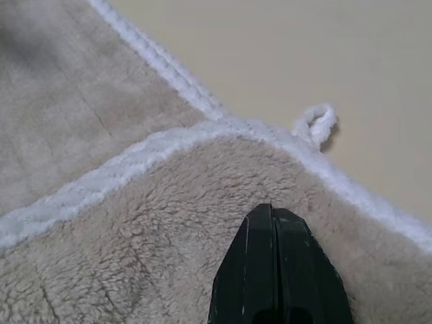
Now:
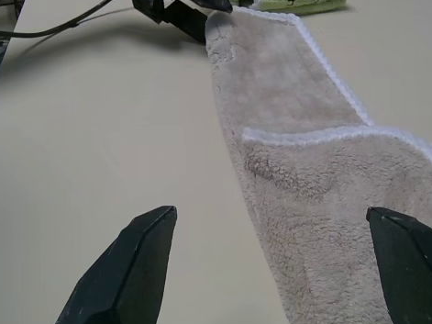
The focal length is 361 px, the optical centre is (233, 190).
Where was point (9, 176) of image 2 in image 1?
out of view
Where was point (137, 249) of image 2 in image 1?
on the gripper
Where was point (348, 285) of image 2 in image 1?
out of view
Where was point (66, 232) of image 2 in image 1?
out of view
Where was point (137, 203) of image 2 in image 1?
out of view
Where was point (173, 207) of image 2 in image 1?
out of view
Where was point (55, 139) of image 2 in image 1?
out of view
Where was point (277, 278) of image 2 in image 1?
out of view
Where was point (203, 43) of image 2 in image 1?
out of view
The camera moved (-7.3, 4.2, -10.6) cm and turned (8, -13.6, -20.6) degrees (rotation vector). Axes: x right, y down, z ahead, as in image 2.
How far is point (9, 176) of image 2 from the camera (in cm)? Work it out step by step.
Match in image 1: out of view, so can't triangulate
Estimated depth ≈ 25.3 cm
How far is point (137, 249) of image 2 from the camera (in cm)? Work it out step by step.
Match in image 1: it moves with the camera, so can't triangulate
Estimated depth ≈ 9.4 cm
